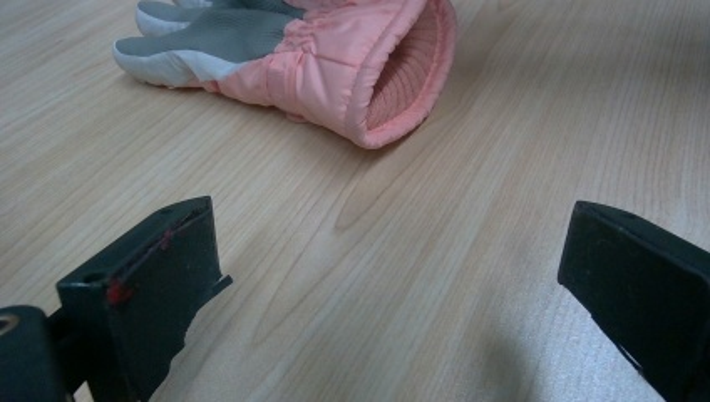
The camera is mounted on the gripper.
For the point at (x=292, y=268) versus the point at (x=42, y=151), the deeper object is the point at (x=42, y=151).
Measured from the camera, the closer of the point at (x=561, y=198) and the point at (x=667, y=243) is the point at (x=667, y=243).
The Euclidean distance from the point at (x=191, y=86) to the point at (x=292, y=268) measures 14 cm.
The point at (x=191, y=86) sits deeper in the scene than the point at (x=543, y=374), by 10 cm.
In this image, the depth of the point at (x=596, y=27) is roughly 21 cm.
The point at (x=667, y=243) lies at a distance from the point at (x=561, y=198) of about 8 cm.
